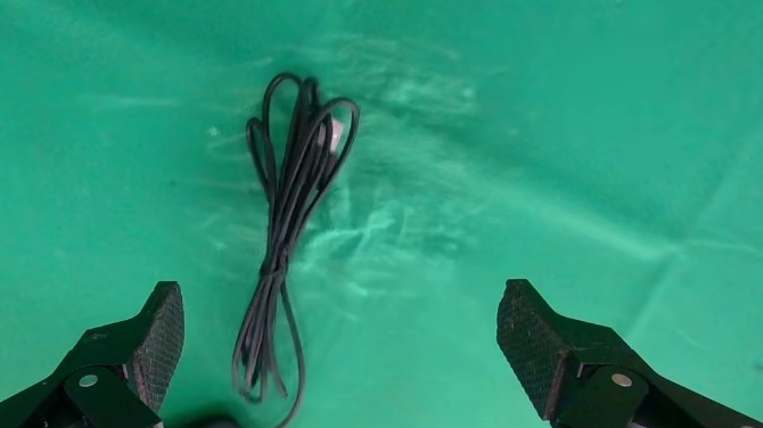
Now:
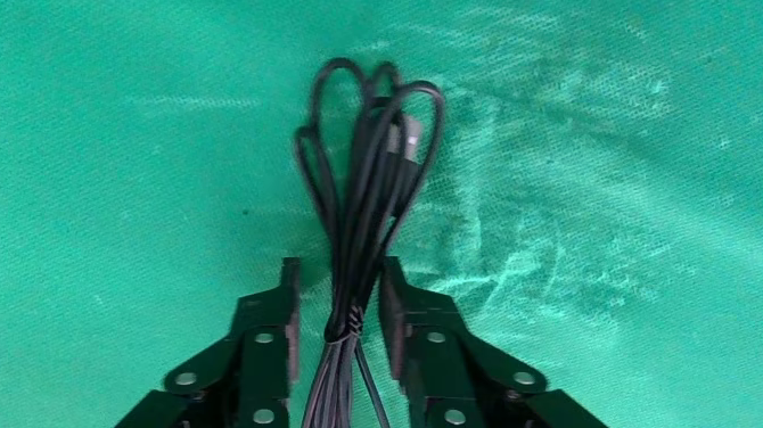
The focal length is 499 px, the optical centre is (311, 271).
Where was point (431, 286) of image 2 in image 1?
[314, 238]
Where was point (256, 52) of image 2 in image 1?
[177, 64]
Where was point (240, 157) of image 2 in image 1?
[168, 142]
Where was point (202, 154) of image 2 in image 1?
[138, 139]
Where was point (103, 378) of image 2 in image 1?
[64, 316]
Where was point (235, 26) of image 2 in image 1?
[160, 44]
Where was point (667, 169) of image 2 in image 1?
[478, 150]
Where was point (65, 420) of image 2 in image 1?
[34, 351]
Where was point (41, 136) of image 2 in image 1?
[9, 125]
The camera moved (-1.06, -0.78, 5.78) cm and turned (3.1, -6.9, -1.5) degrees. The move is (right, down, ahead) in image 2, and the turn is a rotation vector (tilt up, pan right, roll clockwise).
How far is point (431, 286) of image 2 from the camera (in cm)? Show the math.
Same point in image 1: (314, 238)
Lens distortion: small
With the camera's turn undone = (314, 238) rotated by (-3.1, 6.9, 1.5) degrees = (375, 266)
Parallax in x = 375 - 431 = -56 px
Pixels from centre = 375 - 311 = 64 px
Depth = (focal length * move right - pixels from centre * move ahead) / parallax = (499 * (-1.06) - 64 * 5.78) / (-56) = (-528.94 - 369.92) / (-56) = -898.86 / (-56) = 16.1 cm
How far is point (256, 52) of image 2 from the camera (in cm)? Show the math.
Same point in image 1: (177, 64)
Lens distortion: small
With the camera's turn undone = (177, 64) rotated by (-3.1, 6.9, 1.5) degrees = (247, 97)
Parallax in y = 97 - 52 = 45 px
Pixels from centre = 97 - 271 = -174 px
Depth = (focal length * move down - pixels from centre * move ahead) / parallax = (499 * (-0.78) - (-174) * 5.78) / 45 = (-389.22 - (-1005.72)) / 45 = 616.5 / 45 = 13.7 cm
